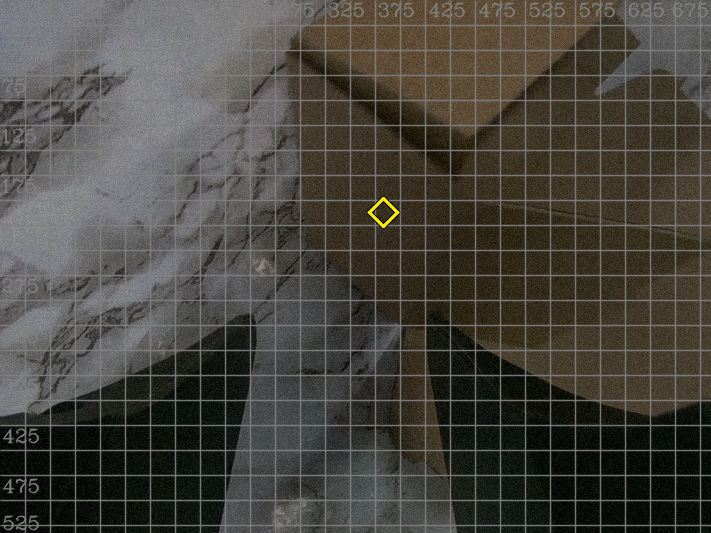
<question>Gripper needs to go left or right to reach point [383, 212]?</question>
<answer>Right.</answer>
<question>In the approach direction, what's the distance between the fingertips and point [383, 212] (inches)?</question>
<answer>0.2 in.</answer>
